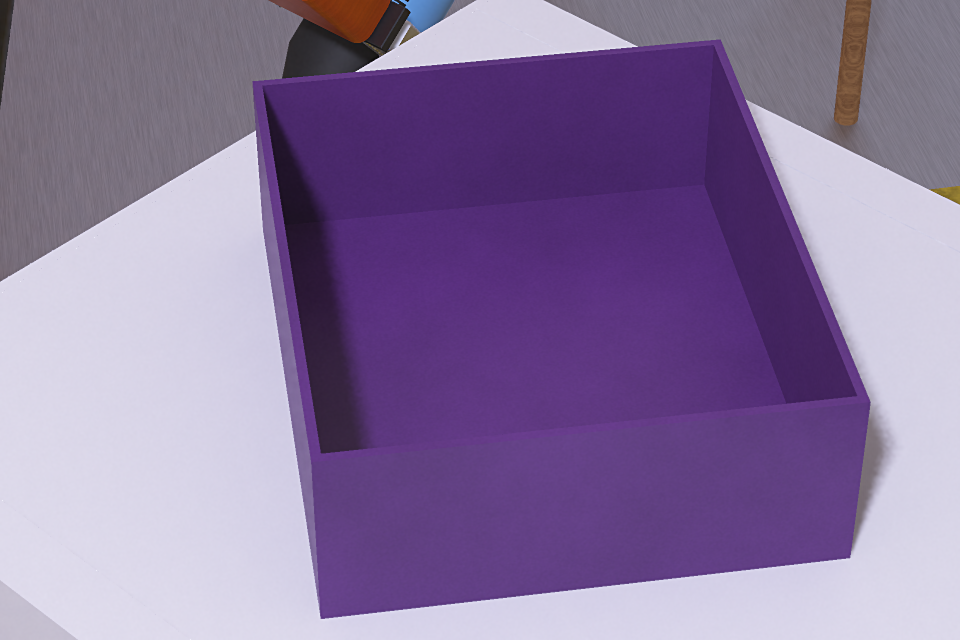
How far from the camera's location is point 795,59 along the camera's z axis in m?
3.023

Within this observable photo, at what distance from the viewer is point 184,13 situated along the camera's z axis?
10.177 feet

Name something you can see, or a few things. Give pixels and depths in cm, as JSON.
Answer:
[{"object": "bin", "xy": [545, 316], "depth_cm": 68.3}]

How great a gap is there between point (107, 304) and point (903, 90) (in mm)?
2374

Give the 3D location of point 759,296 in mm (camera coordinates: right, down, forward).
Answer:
(75, -6, 674)

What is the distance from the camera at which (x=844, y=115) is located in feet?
9.548

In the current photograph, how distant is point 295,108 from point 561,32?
13.3 centimetres

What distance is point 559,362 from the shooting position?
668 millimetres

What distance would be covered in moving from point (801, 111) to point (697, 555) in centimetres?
237.4

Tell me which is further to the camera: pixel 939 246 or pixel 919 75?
pixel 919 75

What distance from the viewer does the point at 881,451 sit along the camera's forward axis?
646 millimetres

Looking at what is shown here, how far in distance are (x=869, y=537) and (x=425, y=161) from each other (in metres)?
0.171

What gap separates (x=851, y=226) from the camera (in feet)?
2.356

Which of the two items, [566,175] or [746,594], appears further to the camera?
[566,175]

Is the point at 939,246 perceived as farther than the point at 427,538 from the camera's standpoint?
Yes

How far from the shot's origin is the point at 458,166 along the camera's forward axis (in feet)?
2.331

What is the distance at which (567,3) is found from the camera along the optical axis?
3.118m

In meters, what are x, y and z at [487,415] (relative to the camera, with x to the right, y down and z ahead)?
(0.002, 0.025, 0.652)
